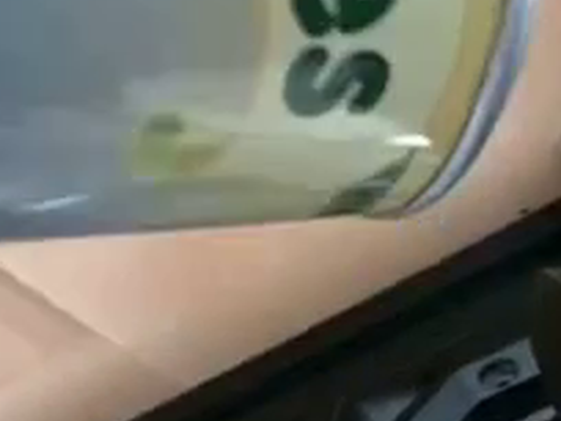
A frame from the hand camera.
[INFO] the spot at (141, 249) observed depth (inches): 6.7
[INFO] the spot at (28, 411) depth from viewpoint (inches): 7.9
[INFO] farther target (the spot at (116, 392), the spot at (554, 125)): spot at (116, 392)
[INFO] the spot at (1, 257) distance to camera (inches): 6.3
